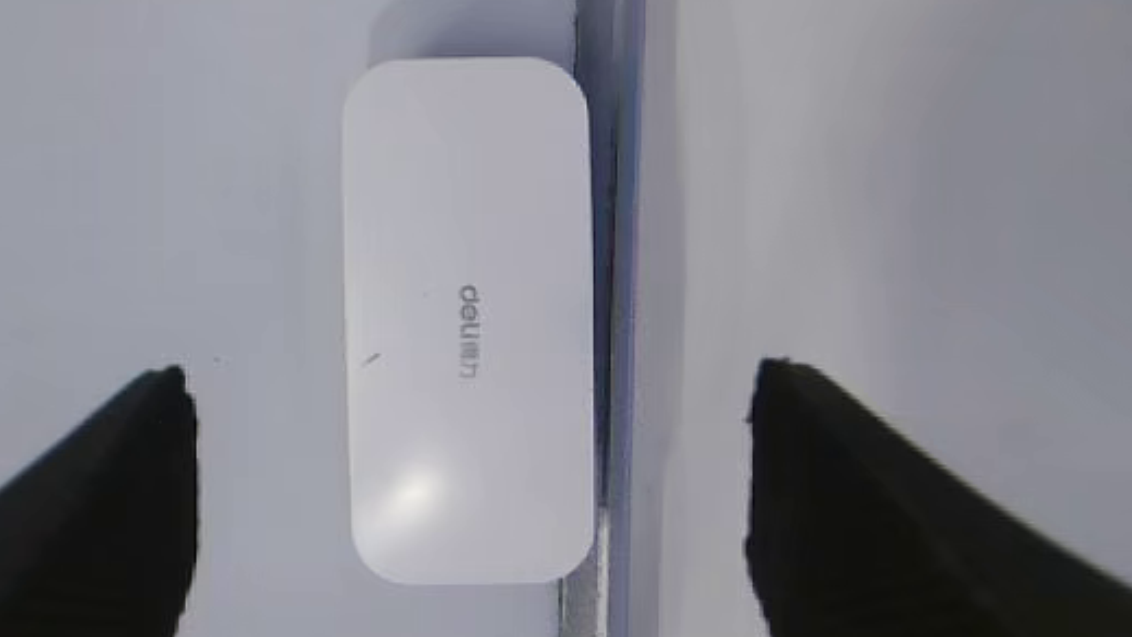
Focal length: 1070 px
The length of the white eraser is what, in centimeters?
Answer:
13.3
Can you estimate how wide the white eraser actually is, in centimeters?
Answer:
6.1
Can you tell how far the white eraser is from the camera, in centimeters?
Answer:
26.7
